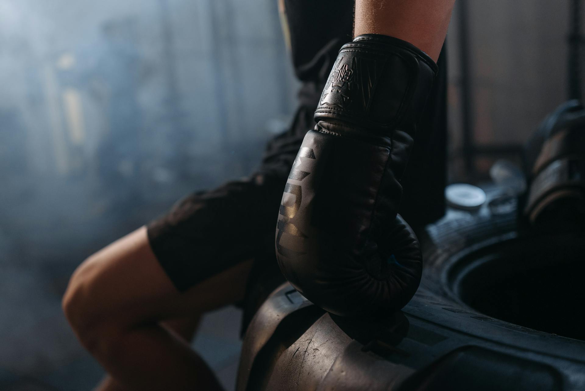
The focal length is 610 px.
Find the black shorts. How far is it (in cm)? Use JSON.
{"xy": [260, 198], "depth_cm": 83.5}
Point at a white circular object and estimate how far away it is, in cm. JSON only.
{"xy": [464, 196], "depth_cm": 111.9}
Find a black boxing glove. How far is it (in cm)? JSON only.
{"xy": [357, 184], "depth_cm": 59.3}
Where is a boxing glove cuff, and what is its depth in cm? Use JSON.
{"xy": [377, 85], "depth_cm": 59.0}
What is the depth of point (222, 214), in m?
0.825
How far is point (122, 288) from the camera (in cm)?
82.5
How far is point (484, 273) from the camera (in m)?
0.911
